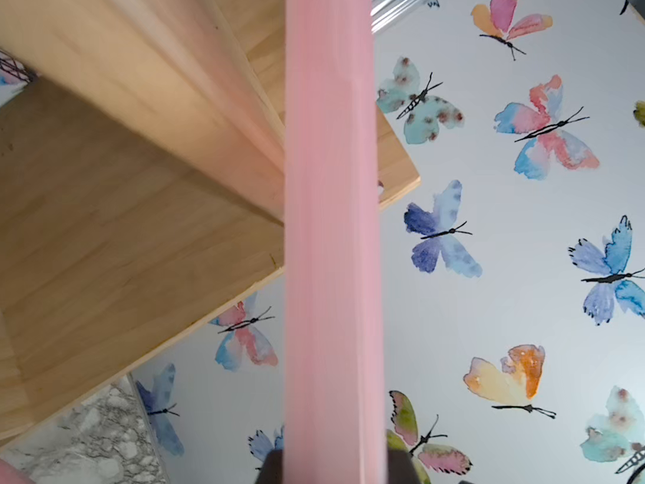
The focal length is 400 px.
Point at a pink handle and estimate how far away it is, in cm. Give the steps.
Position in the image: (335, 341)
Endpoints: (285, 229), (378, 229)
Apparent size = 378 - 285 = 93 px
Actual size ≈ 1.9 cm
Depth = focal length * actual size / apparent size = 400 * 1.9 / 93 = 8.2 cm
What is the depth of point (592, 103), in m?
0.601
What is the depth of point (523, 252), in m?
0.592
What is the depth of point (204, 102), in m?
0.094
